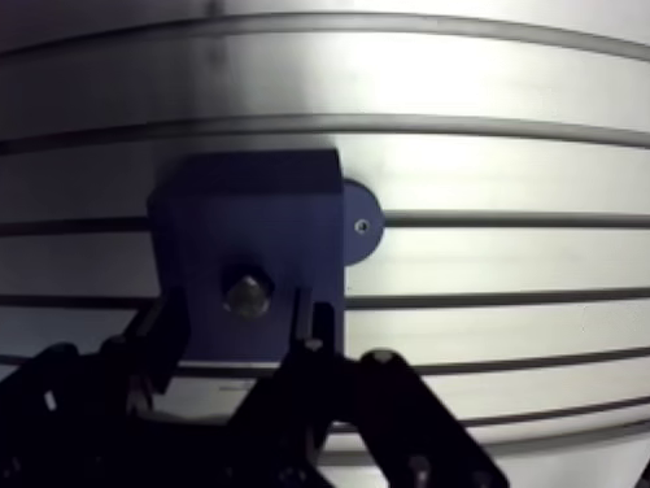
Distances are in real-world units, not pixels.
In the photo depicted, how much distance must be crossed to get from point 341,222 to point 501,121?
0.395 ft

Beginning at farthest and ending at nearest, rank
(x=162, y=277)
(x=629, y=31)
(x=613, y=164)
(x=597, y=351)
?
(x=597, y=351) > (x=613, y=164) > (x=629, y=31) > (x=162, y=277)

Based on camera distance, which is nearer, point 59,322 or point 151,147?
point 151,147

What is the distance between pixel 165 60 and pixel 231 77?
3.4cm

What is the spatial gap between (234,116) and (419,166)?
95 mm

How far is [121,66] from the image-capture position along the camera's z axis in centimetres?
22.1

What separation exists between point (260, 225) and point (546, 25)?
0.172 m

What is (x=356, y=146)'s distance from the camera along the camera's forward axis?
240 millimetres

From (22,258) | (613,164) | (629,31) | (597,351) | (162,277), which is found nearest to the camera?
(162,277)

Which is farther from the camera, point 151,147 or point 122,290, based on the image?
point 122,290

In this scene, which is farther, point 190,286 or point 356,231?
point 356,231

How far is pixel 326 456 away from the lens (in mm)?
326

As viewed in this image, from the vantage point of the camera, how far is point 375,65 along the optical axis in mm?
224

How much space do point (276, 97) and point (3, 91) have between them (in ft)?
0.508

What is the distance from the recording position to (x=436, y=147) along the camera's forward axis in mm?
240

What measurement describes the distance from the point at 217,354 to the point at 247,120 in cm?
11.4

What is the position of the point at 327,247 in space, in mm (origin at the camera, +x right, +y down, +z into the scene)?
(1, 1, 179)

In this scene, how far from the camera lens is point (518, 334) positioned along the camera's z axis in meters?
0.287

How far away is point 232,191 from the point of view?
178 millimetres

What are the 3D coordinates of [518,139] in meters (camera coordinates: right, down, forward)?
(0.099, -0.054, 0.238)

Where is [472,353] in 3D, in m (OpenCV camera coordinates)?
(0.091, 0.067, 0.293)

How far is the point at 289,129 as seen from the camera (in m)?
0.240

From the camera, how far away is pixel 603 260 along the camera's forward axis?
0.874ft
